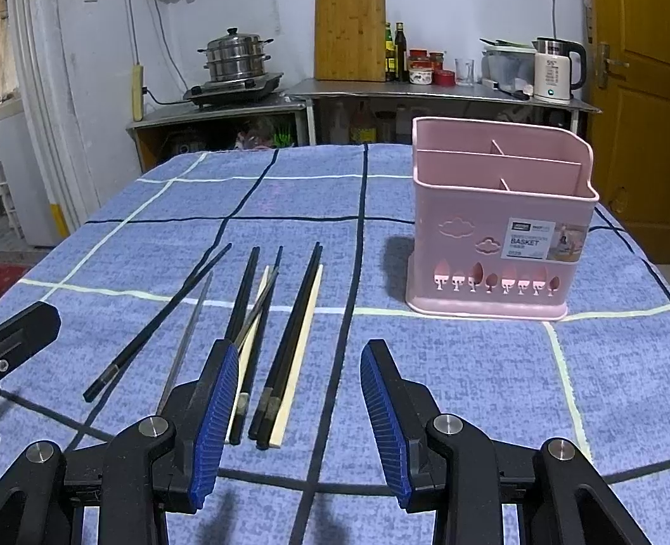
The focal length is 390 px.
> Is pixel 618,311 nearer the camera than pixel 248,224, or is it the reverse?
Of pixel 618,311 and pixel 248,224, nearest the camera position is pixel 618,311.
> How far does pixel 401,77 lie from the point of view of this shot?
The distance between the lens and pixel 401,77 is 151.7 centimeters.
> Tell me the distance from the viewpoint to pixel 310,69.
From the look of it, pixel 310,69 is 160.0 centimeters from the camera.
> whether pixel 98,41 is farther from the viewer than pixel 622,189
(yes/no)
No.
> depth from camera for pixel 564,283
Relative to the camera, pixel 564,283 sits at a depth of 27.9 centimeters.
